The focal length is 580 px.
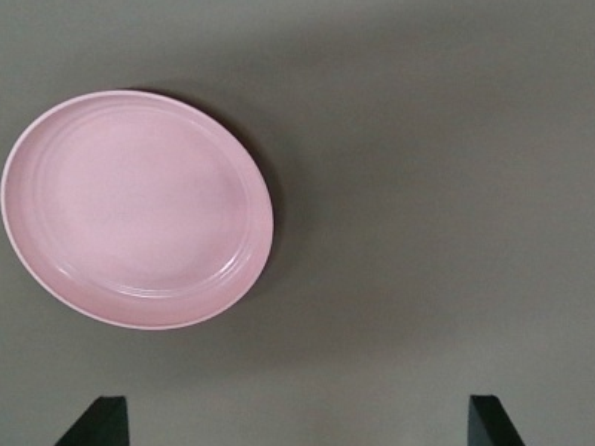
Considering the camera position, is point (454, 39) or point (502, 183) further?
point (502, 183)

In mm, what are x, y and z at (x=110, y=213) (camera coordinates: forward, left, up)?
(460, 145, 8)

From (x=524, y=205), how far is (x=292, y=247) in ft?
0.624

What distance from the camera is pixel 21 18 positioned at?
0.394 m

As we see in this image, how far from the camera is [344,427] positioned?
564mm

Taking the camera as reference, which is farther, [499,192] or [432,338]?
[432,338]

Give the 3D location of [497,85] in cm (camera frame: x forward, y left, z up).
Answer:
(40.7, -14.6, 10.1)

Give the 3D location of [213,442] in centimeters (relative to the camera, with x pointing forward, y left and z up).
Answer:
(57.4, 8.0, -21.1)

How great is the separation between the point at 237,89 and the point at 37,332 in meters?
0.280

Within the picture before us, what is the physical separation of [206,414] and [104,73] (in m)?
0.324

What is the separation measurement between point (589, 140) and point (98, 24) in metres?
0.368

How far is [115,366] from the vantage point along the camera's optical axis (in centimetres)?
53.2

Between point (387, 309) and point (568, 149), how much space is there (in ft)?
0.653

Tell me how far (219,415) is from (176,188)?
0.772ft

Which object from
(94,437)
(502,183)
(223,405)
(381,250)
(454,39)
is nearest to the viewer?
(94,437)

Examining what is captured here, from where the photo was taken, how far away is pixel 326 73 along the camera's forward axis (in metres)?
0.407

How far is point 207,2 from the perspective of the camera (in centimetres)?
38.6

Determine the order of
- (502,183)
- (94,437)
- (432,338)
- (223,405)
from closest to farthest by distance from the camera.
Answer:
(94,437)
(502,183)
(432,338)
(223,405)

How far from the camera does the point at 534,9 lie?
0.382m

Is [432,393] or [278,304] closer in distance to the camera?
[278,304]

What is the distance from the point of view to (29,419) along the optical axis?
1.842 ft

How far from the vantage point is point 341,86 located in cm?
41.1

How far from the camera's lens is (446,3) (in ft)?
1.253
